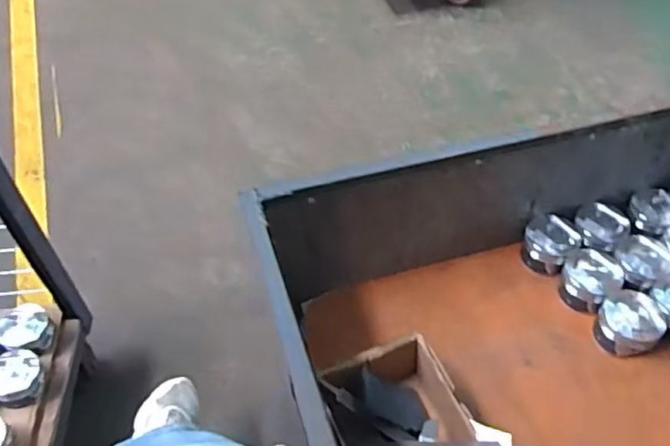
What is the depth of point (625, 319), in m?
0.820
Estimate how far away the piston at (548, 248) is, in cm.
93.2
